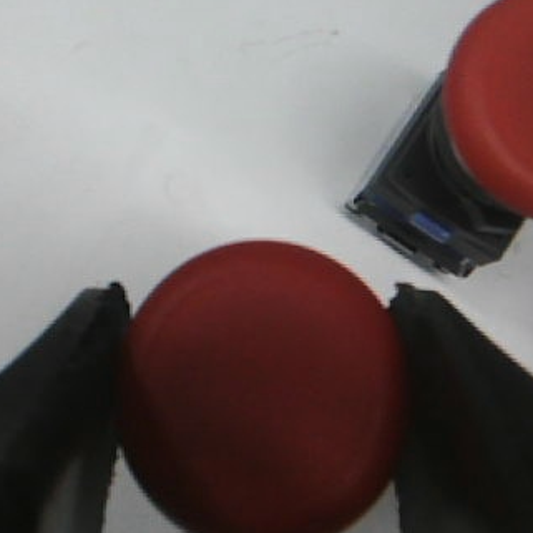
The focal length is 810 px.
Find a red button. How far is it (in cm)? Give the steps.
Pixel: (264, 392)
Edges: (120, 396), (404, 396)
Size in pixels = 404 - 120 = 284 px
Actual size ≈ 3.8 cm
Depth = focal length · actual size / size in pixels = 810 · 3.8 / 284 = 10.8 cm
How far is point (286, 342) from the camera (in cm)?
10.8
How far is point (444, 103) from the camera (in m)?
0.125
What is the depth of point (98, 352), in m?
0.106
